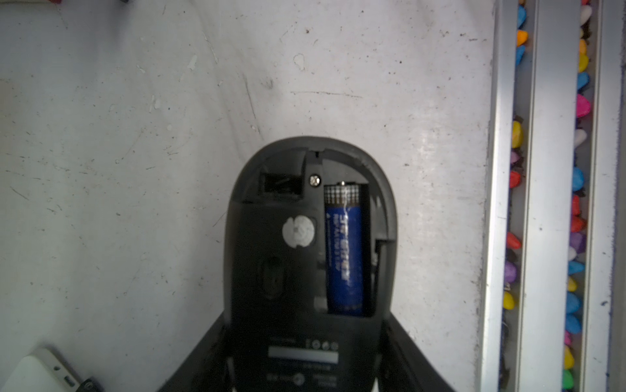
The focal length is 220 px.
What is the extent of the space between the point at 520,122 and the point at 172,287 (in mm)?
235

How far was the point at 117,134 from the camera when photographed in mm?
156

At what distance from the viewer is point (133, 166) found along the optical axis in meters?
0.154

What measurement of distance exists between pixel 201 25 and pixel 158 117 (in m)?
0.065

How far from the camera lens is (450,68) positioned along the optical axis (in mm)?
126

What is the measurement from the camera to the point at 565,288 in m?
0.119

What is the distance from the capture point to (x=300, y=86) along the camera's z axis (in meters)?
0.138

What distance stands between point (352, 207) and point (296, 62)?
0.107m

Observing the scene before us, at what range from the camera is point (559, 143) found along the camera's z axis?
0.393 feet

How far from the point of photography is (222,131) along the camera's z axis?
145mm

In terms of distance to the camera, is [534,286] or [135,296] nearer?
[534,286]

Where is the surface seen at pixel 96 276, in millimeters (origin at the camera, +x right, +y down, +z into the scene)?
(-151, 55, 156)

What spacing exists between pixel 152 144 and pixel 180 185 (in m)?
0.034

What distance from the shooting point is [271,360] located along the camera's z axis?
71 mm

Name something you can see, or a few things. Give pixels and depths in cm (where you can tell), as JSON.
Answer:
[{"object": "black mouse", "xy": [271, 238]}, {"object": "blue battery", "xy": [343, 251], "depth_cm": 7.2}]

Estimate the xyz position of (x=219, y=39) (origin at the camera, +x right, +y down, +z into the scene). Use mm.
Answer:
(-59, -96, 147)

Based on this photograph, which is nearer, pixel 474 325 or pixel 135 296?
pixel 474 325
